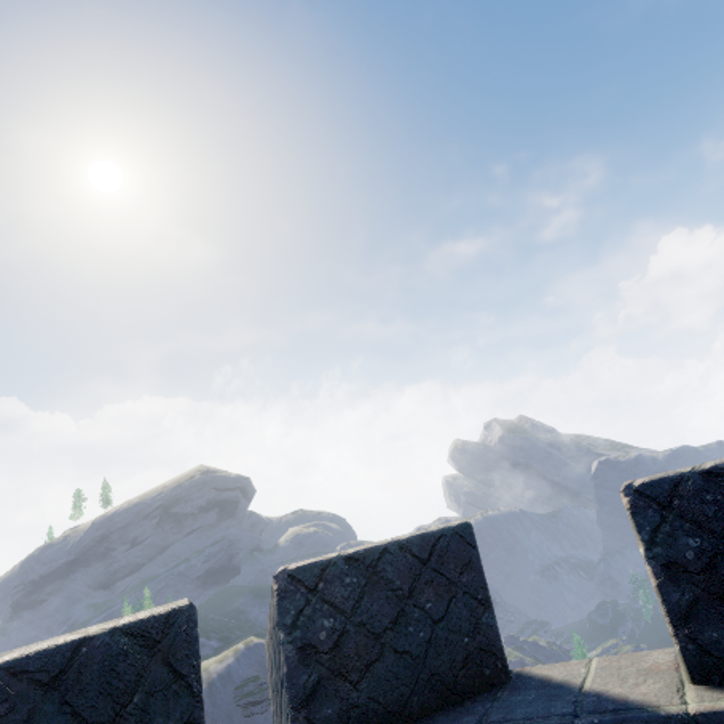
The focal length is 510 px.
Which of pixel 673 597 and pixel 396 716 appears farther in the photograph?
pixel 396 716

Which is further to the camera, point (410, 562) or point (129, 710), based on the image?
point (410, 562)

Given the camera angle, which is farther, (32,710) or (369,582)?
(369,582)

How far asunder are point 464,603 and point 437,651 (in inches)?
12.7

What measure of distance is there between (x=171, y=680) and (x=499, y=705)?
1947 millimetres

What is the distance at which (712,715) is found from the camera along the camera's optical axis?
223 centimetres

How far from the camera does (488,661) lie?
3313 millimetres

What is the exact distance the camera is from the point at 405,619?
328cm

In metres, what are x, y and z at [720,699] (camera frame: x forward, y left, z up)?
(2.31, -1.67, -1.55)

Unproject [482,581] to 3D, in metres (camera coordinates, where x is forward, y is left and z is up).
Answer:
(3.47, -0.84, -1.46)

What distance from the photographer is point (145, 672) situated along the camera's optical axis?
75.5 inches

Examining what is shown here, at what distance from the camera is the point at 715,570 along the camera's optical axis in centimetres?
252

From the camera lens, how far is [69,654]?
173cm

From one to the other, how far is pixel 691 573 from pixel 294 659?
221 cm

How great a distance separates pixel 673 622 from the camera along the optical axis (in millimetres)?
2580

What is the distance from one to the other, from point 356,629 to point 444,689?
651mm

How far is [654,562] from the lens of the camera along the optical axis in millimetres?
2656

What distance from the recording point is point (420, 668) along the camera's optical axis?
3.21 metres

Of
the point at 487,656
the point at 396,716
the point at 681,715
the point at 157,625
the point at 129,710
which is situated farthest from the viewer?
the point at 487,656

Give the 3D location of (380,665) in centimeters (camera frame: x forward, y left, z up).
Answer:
(316, -14, -178)

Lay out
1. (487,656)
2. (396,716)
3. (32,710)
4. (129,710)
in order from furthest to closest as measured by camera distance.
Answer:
(487,656)
(396,716)
(129,710)
(32,710)

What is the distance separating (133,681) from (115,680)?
7 cm

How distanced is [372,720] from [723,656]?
190cm
